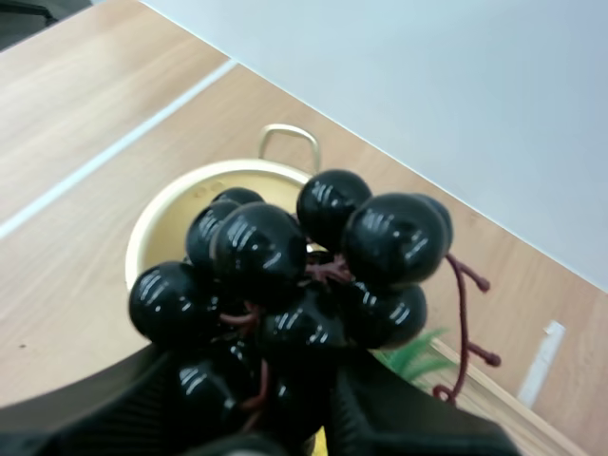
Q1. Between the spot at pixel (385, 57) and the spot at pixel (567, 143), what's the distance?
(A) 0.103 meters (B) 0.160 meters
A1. (B) 0.160 meters

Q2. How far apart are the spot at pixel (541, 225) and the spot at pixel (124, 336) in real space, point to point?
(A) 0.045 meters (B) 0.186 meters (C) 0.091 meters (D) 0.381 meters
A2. (D) 0.381 meters

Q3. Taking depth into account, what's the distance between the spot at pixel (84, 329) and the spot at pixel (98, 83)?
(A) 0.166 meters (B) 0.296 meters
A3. (B) 0.296 meters

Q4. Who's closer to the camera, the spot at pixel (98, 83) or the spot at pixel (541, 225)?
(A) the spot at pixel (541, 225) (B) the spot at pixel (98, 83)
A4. (A) the spot at pixel (541, 225)

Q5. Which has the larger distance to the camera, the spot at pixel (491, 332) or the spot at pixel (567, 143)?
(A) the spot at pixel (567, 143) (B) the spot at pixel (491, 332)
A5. (B) the spot at pixel (491, 332)

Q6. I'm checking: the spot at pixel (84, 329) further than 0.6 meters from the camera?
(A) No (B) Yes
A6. (A) No

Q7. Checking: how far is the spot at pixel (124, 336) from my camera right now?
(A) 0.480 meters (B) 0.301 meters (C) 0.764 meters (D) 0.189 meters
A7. (B) 0.301 meters

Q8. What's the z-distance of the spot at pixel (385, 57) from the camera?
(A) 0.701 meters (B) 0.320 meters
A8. (B) 0.320 meters

